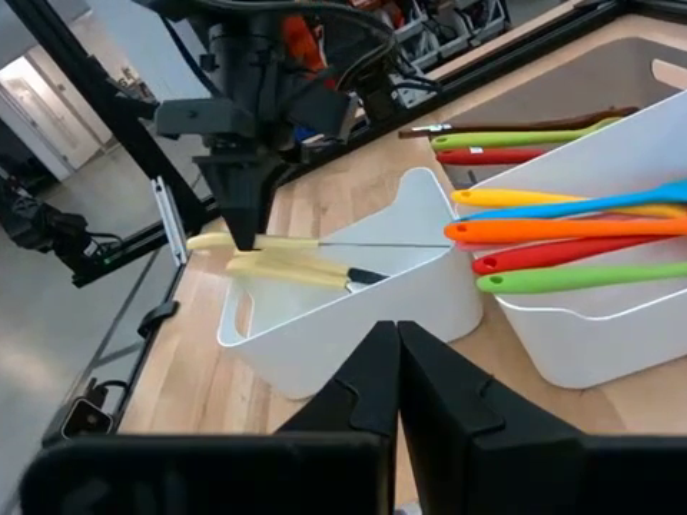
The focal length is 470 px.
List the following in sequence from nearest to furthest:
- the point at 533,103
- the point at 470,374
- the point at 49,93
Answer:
1. the point at 470,374
2. the point at 533,103
3. the point at 49,93

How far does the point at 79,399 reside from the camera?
1.451ft

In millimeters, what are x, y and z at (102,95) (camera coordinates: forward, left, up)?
(675, 351, 236)

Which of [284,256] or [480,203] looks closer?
[480,203]

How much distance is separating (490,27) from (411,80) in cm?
171.4

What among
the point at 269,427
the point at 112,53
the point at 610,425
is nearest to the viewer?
the point at 610,425

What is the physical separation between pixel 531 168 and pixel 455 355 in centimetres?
28.0

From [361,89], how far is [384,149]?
0.099 meters

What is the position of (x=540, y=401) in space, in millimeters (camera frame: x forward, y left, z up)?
(280, -120, -88)

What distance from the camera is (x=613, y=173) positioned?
330mm

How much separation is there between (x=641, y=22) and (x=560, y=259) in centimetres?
53.0

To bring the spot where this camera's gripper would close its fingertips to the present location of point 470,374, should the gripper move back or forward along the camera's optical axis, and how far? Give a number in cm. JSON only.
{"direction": "back", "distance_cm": 3.3}

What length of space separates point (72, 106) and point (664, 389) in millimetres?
5436

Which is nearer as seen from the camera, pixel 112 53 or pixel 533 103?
pixel 533 103

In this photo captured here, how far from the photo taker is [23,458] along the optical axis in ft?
6.588

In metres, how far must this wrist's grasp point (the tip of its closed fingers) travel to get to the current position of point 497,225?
0.192

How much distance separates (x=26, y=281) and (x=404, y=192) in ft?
15.035

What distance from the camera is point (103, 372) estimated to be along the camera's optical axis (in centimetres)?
223.9

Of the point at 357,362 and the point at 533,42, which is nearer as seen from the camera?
the point at 357,362

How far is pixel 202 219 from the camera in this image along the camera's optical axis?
2.606 ft

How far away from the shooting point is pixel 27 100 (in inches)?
173.87

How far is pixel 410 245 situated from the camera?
44.2 cm

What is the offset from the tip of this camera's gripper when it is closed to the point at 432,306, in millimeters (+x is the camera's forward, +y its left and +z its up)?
(213, -51, -15)

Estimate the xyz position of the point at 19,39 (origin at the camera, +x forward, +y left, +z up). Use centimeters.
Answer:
(425.5, 297.5, 200.4)

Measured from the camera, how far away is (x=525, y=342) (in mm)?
266

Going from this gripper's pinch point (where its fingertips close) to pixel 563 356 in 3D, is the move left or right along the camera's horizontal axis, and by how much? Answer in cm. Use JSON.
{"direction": "right", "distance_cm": 11.0}

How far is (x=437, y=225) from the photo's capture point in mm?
425
